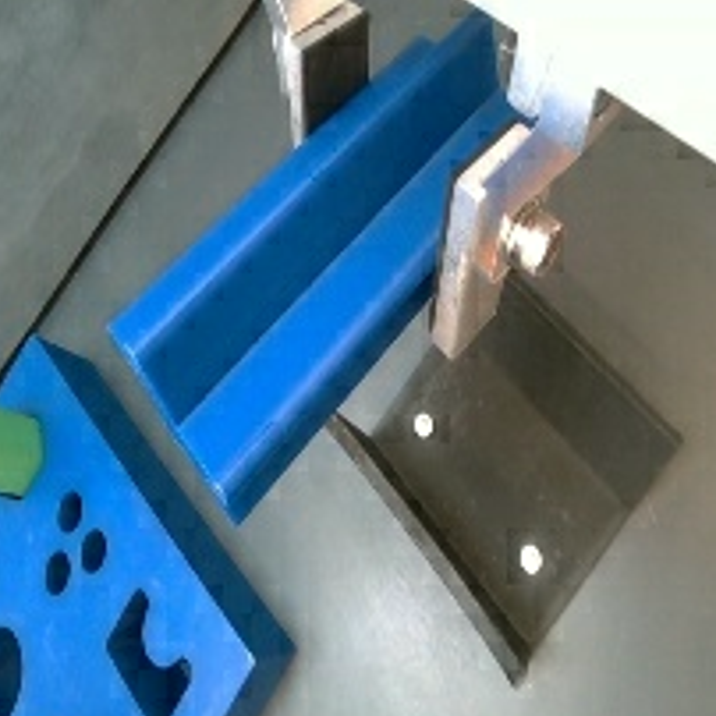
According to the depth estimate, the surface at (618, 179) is 31 centimetres from the camera.
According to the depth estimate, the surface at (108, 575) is 31 centimetres from the camera.
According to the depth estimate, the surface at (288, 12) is 13 centimetres from the camera.
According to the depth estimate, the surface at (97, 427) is 33 centimetres from the camera.
